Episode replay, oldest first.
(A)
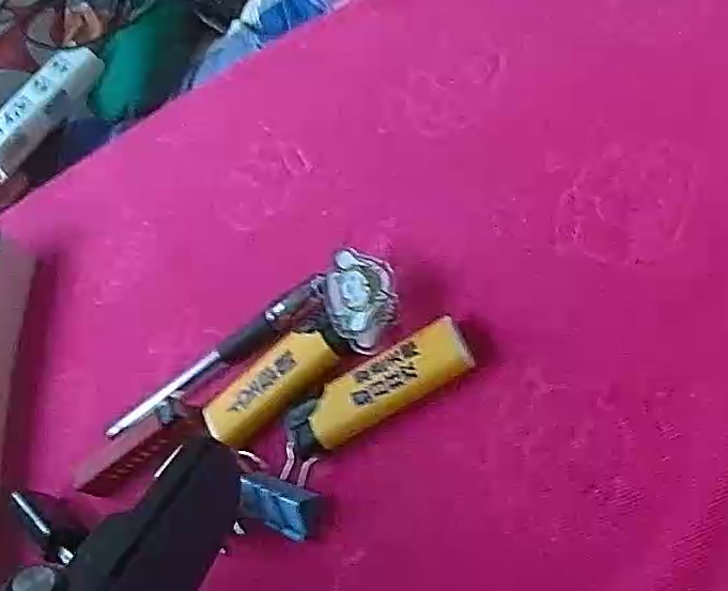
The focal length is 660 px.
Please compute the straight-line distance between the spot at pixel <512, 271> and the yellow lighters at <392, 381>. 2.5 inches
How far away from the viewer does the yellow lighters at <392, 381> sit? 9.6 inches
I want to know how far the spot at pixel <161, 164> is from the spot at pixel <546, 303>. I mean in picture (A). 10.4 inches
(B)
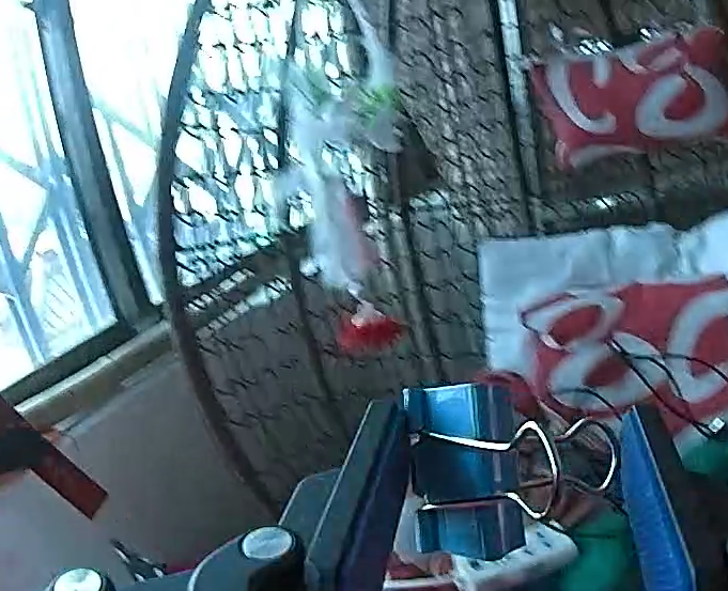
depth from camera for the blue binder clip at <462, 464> 4.5 inches
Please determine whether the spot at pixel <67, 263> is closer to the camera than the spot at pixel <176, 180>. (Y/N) N
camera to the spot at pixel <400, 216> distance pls 42.3 inches
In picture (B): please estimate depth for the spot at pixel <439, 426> 4.7 inches
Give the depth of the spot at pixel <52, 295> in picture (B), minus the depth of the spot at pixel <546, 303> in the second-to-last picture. 29.8 inches
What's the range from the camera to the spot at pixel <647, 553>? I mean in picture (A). 7.4 inches
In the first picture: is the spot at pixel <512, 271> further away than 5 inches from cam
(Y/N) Y
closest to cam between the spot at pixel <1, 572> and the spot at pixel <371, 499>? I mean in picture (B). the spot at pixel <371, 499>
